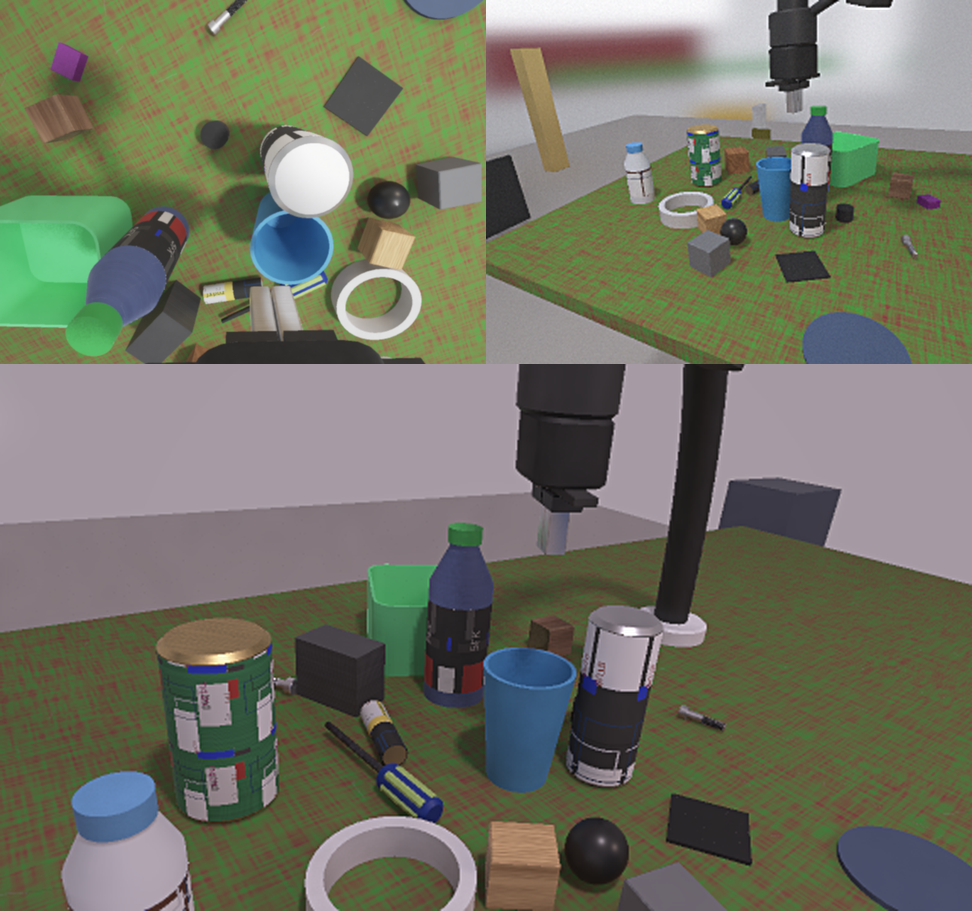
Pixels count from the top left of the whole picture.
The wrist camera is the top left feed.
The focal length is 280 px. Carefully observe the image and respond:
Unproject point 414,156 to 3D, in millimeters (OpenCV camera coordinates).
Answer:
(183, -27, 303)

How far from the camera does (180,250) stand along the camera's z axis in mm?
288

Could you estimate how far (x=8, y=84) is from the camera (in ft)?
0.96

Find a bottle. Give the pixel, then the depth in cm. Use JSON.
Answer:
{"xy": [128, 280], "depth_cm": 20.0}

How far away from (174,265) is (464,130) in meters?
0.32

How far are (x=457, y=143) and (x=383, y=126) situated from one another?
0.08 metres

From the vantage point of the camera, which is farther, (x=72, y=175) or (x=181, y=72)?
(x=72, y=175)

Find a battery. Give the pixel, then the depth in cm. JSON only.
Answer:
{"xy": [230, 290], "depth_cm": 32.6}

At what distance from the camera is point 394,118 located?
0.963 feet

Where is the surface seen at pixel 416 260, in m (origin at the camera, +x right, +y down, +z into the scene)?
(0.205, 0.093, 0.332)

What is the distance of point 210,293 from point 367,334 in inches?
7.59

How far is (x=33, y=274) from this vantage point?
0.34m

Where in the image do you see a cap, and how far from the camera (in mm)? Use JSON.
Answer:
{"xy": [215, 134], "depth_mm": 279}

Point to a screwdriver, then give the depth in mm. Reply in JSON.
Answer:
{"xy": [296, 290], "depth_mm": 320}

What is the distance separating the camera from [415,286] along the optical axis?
31.4 centimetres

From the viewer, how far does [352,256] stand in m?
0.33

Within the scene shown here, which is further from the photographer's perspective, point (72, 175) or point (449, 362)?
point (449, 362)

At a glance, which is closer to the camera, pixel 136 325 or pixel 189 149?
pixel 189 149

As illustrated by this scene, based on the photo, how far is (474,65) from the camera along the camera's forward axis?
280 millimetres

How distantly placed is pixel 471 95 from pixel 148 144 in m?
0.34

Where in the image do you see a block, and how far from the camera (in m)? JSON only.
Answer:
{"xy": [385, 244], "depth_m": 0.289}

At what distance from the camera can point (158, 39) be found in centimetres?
27.9

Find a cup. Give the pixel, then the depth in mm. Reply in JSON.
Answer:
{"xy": [289, 245], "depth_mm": 287}
